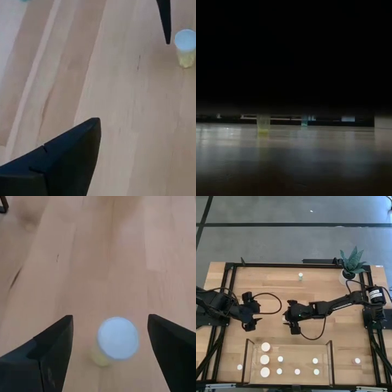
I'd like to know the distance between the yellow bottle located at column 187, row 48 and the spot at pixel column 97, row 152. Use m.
Approximately 0.178 metres.
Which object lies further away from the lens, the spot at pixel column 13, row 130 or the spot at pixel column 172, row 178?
The spot at pixel column 13, row 130.
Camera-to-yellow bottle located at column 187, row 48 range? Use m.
Approximately 0.235 metres.
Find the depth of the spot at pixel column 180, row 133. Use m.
Approximately 0.274 metres.
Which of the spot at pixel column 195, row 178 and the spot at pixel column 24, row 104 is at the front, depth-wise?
The spot at pixel column 195, row 178.
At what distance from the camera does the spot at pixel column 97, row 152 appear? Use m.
Approximately 0.110 metres.
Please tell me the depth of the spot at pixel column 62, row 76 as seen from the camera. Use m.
Approximately 0.356 metres.
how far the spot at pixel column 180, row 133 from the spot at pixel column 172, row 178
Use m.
Approximately 0.054 metres.
